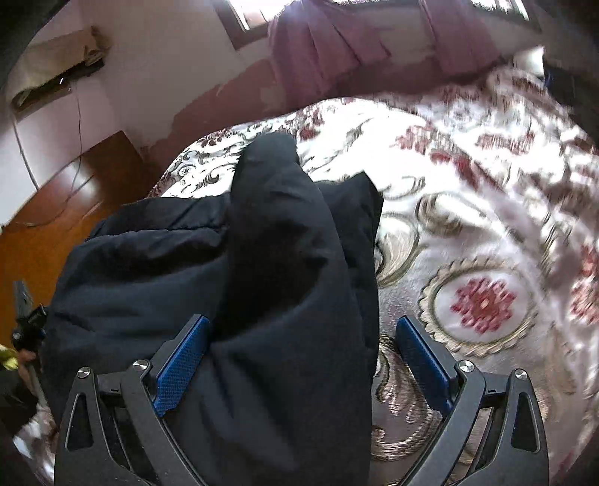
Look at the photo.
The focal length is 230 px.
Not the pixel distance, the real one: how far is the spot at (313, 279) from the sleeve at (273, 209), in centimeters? 4.0 centimeters.
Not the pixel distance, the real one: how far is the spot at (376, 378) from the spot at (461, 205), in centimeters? 14.4 centimeters.
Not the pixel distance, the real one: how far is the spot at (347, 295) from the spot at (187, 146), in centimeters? 137.2 centimeters.
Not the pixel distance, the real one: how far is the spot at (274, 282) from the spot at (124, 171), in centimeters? 143.3 centimeters.
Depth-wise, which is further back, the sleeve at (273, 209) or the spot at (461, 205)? The spot at (461, 205).
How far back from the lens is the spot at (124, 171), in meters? 0.991 meters.
